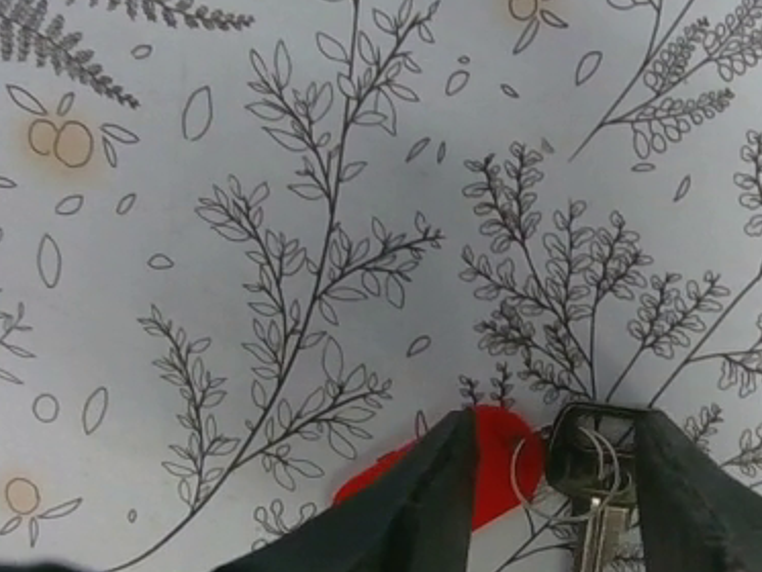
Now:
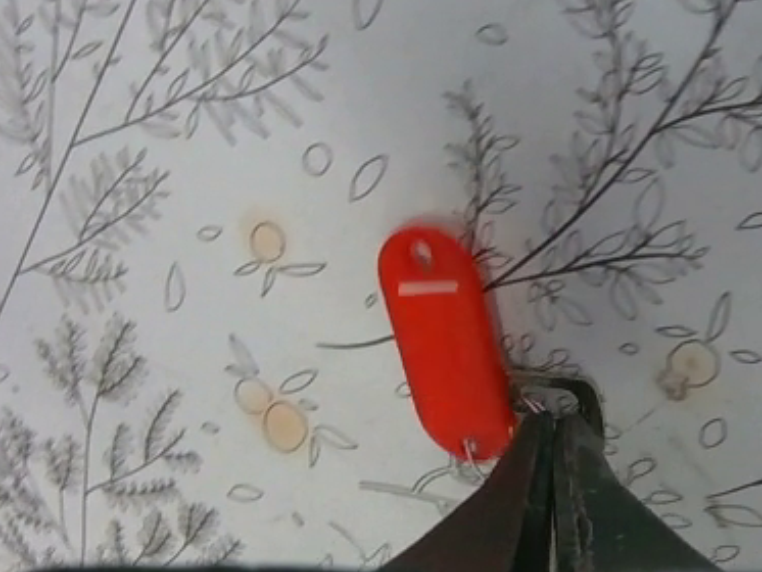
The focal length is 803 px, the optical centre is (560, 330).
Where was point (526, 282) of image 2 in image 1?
[258, 456]
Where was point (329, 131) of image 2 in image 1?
[49, 381]
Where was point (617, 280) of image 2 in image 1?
[331, 429]
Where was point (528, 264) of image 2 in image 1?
[254, 440]
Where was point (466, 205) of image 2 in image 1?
[186, 407]
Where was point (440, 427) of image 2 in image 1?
out of view
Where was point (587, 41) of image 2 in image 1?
[237, 245]
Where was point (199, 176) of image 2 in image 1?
out of view
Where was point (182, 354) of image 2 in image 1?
out of view
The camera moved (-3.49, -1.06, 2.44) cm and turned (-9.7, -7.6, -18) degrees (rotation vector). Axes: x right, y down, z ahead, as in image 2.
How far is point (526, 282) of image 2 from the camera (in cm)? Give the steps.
Same point in image 1: (258, 456)
Lens distortion: small
Without the rotation = (258, 456) rotated by (9.7, 7.6, 18) degrees = (372, 240)
Shift in x = 372 - 526 = -154 px
Pixels from centre = 372 - 560 = -188 px
Depth = (focal length * move right - pixels from centre * move ahead) / shift = (803 * (-3.49) - (-188) * 2.44) / (-154) = (-2802.47 - (-458.72)) / (-154) = -2343.75 / (-154) = 15.2 cm
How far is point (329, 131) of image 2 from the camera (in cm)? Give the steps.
Same point in image 1: (49, 381)
Lens distortion: small
Without the rotation = (49, 381) rotated by (9.7, 7.6, 18) degrees = (208, 111)
Shift in x = 208 - 329 = -121 px
Pixels from centre = 208 - 560 = -352 px
Depth = (focal length * move right - pixels from centre * move ahead) / shift = (803 * (-3.49) - (-352) * 2.44) / (-121) = (-2802.47 - (-858.88)) / (-121) = -1943.59 / (-121) = 16.1 cm
